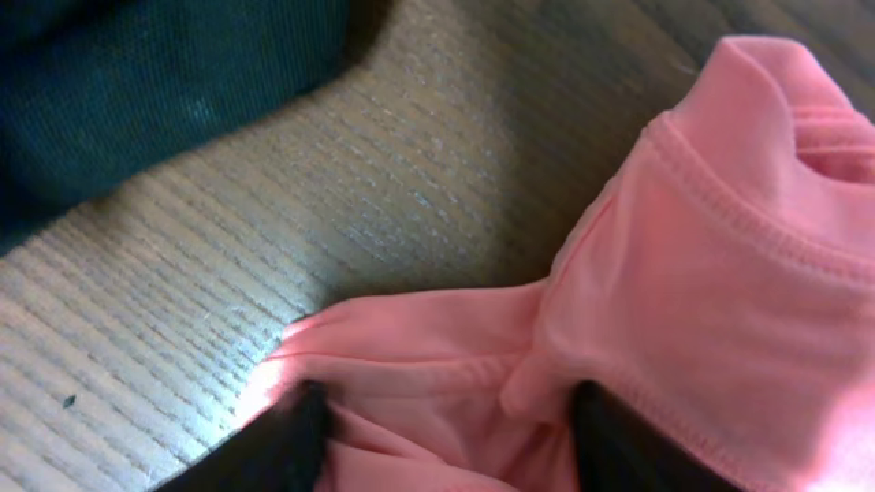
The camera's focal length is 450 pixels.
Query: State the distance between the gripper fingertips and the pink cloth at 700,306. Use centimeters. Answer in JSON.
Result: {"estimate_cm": 5.7}
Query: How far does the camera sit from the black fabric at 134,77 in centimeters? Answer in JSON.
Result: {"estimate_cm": 7.2}
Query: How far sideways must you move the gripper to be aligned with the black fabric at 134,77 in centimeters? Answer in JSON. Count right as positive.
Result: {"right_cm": -4.9}
